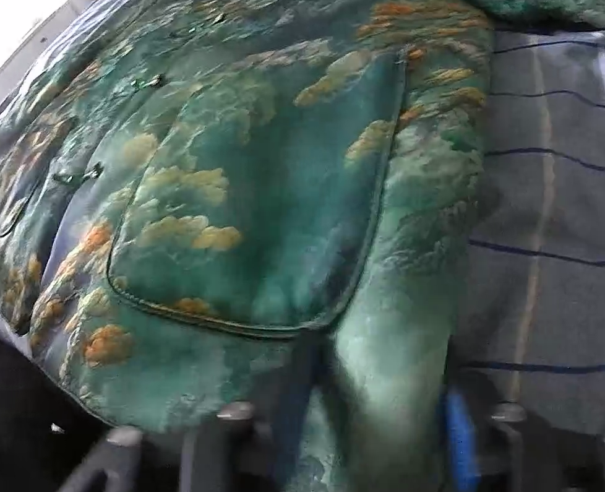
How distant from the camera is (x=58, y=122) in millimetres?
340

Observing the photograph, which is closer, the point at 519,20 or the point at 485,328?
the point at 485,328

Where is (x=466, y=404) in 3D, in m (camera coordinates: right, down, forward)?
(0.037, 0.038, 0.078)

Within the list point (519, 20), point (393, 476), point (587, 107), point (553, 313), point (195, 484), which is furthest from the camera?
point (519, 20)

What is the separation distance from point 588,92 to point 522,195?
0.327 ft

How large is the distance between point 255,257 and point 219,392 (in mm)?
54

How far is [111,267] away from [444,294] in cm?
15.5

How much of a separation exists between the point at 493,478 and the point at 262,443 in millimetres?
48

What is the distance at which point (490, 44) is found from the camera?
0.185m

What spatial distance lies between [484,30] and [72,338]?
300 mm

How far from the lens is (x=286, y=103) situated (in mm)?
180

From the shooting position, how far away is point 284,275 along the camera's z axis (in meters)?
0.142

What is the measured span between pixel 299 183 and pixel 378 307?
0.068 m

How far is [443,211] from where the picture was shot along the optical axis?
0.393 ft

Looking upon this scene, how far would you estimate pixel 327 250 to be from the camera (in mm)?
136

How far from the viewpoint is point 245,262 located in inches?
5.90

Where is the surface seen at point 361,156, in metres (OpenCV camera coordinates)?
(0.023, -0.035, 0.147)

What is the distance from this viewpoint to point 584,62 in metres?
0.174

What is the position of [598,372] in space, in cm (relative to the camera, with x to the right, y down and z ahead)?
(10.4, 4.8, 10.2)

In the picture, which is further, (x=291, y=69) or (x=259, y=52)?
(x=259, y=52)

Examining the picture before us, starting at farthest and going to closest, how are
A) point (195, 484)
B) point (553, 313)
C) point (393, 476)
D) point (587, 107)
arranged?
point (587, 107) > point (553, 313) > point (393, 476) > point (195, 484)

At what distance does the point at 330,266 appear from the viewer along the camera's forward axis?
132 mm

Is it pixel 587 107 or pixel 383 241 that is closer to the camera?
pixel 383 241
